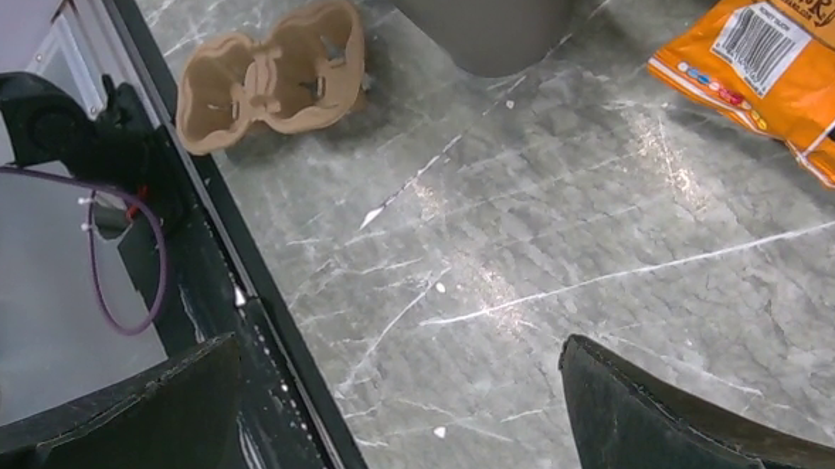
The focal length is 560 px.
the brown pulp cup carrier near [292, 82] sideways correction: 4 inches to the left
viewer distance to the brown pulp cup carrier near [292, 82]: 19 inches
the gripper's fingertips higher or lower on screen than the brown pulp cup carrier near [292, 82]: lower
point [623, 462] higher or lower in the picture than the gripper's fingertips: lower
